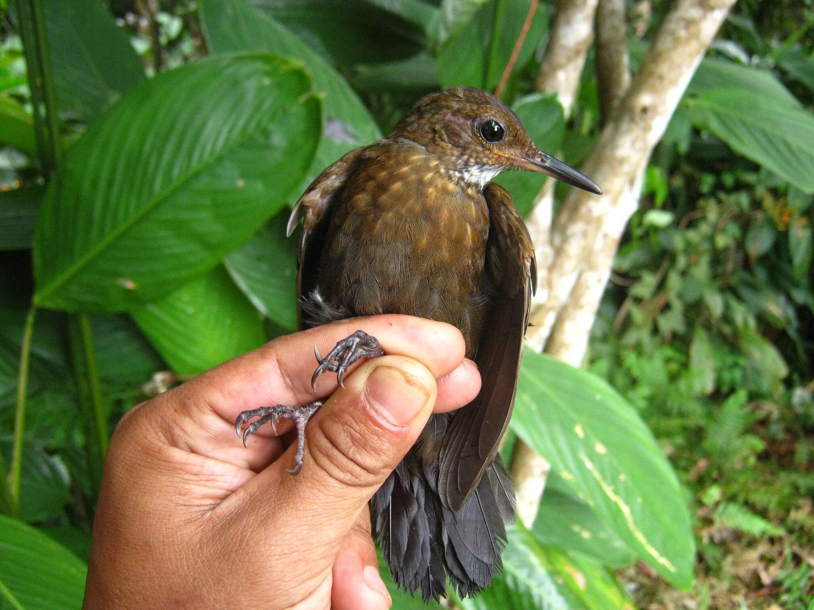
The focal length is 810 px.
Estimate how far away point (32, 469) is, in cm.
31.1
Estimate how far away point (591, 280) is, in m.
0.310
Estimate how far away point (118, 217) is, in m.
0.247
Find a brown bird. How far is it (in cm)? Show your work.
Pixel: (439, 274)
Endpoints: (427, 95), (435, 595)
Apparent size = √((435 − 427)² + (595 − 95)²) = 500 px
True size ≈ 13.5 cm
Distance = focal length × true size / apparent size = 810 × 13.5 / 500 = 21.9 cm
